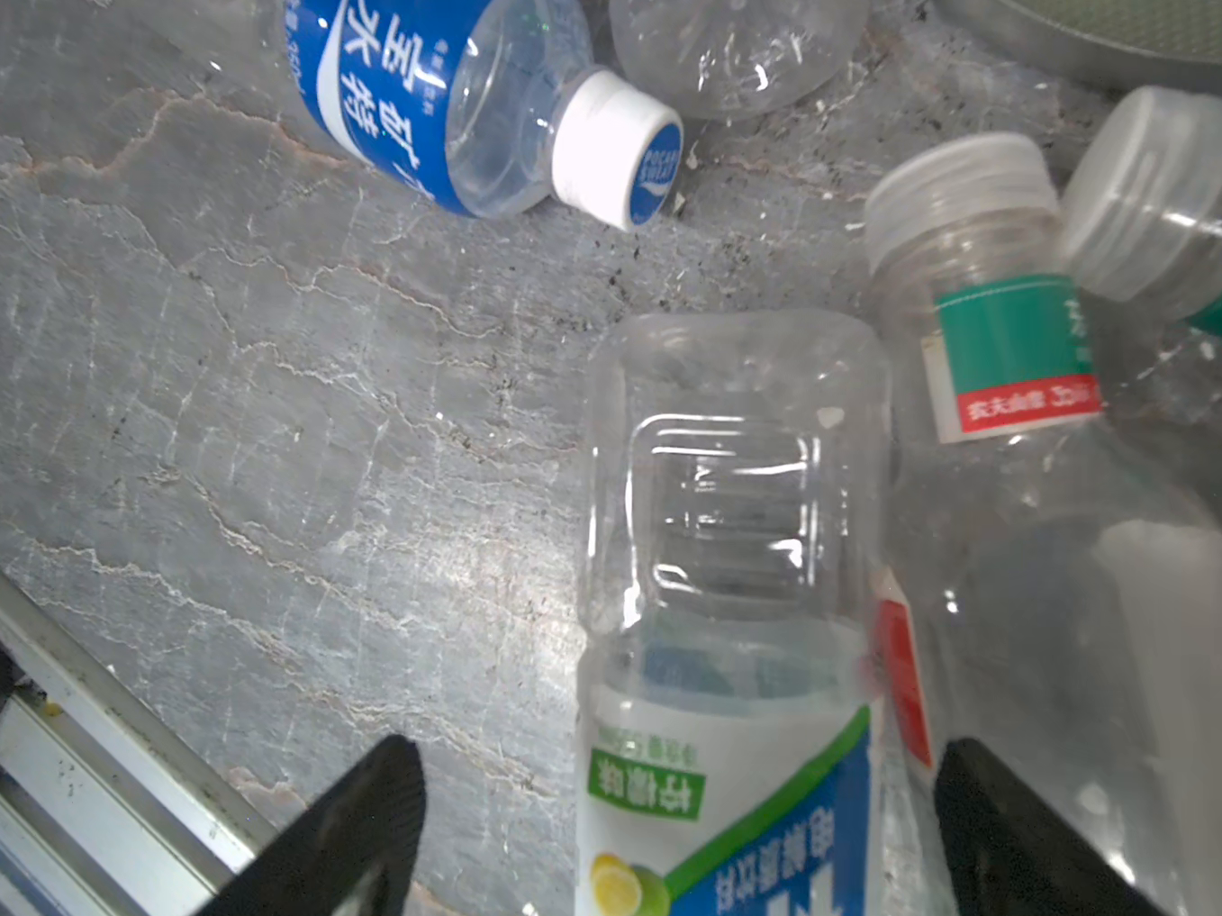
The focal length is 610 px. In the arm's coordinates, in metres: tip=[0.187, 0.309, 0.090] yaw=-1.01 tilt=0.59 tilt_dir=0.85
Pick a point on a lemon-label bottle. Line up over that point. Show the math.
Lemon-label bottle: pixel (726, 812)
Where the gripper would land: (693, 722)
Offset right in the picture ~ 0.006 m
Offset up in the picture ~ -0.015 m
Picture right, in the arm's axes = (cos(yaw), sin(yaw)) = (cos(-1.01), sin(-1.01)) = (0.532, -0.847)
Picture up, in the arm's axes = (-sin(yaw), cos(yaw)) = (0.847, 0.532)
Move = offset right * picture right + offset up * picture up = 0.006 * (0.532, -0.847) + (-0.015) * (0.847, 0.532) = (-0.010, -0.013) m
Target = tip + move = (0.187, 0.309) + (-0.010, -0.013) = (0.177, 0.296) m
Distance to move = sqrt((-0.010)**2 + (-0.013)**2) = 0.016 m
Lined up already (within 0.02 m)? 0.016 < 0.02, so yes
